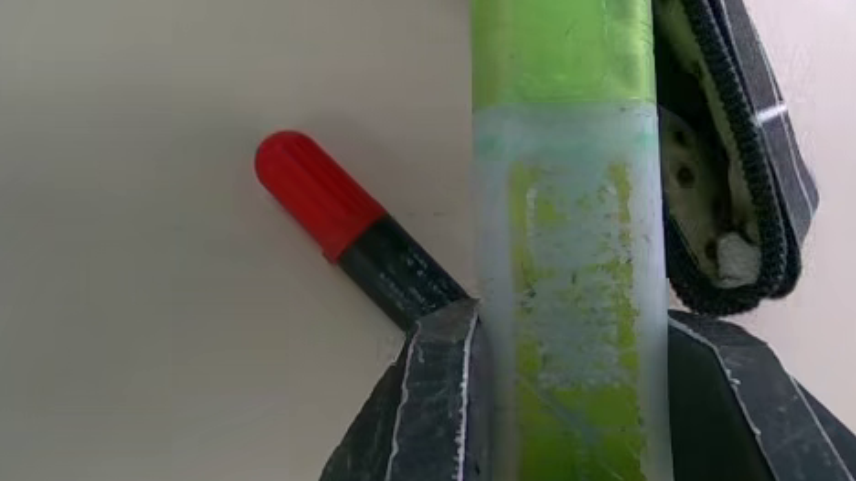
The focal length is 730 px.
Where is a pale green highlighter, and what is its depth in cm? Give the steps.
Pixel: (562, 21)
Opposite edges: (481, 281), (662, 274)
Size in the image = √((662 − 481)² + (281 − 274)²) = 181 px
Real size ≈ 2.2 cm
Distance = focal length × real size ÷ size in the image = 730 × 2.2 ÷ 181 = 8.9 cm
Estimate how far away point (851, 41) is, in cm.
24.1
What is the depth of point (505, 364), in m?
0.088
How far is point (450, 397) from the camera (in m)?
0.071
